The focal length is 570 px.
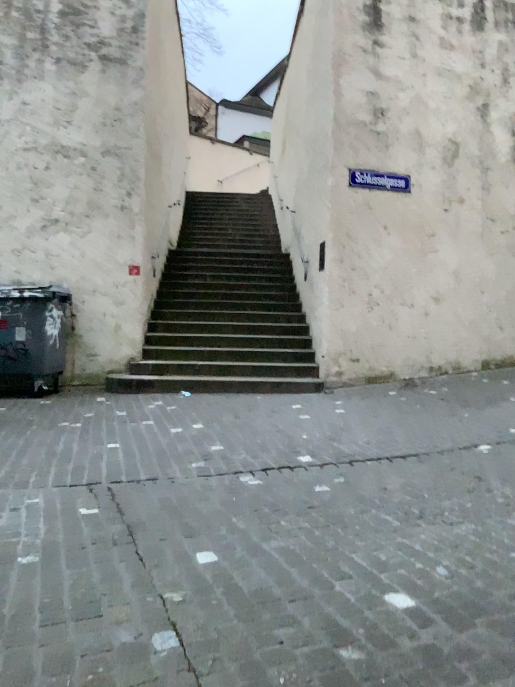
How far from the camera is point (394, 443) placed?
496cm

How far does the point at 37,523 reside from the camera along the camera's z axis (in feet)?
9.59

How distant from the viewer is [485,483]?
3.75 meters

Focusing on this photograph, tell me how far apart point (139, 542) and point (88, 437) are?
2441 millimetres

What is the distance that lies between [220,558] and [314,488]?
4.29 ft

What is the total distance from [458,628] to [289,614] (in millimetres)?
576

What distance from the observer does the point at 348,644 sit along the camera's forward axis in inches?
72.1

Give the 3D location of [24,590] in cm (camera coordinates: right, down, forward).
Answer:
(-87, 96, 215)

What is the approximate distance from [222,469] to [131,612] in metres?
2.13

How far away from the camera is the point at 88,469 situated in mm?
4000

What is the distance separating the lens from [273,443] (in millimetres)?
4961

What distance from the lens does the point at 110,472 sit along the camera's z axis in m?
3.95

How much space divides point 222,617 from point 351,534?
104 cm

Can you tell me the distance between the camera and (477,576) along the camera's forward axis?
2340 mm

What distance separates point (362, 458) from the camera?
4488 mm

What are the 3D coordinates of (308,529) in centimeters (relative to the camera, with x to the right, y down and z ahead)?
(27, 98, 291)

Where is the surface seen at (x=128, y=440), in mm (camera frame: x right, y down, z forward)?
(-1094, 892, 4898)
